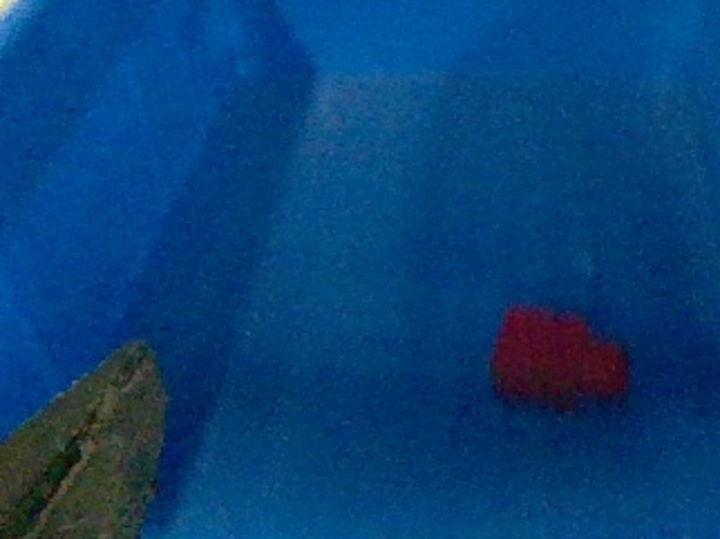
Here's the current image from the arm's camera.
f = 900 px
the small glossy red block at (x=562, y=356) est. width:
4 centimeters.
nearer the camera, the large blue plastic box at (x=7, y=182) or the small glossy red block at (x=562, y=356):
The large blue plastic box.
the small glossy red block at (x=562, y=356) len:
6 centimeters.
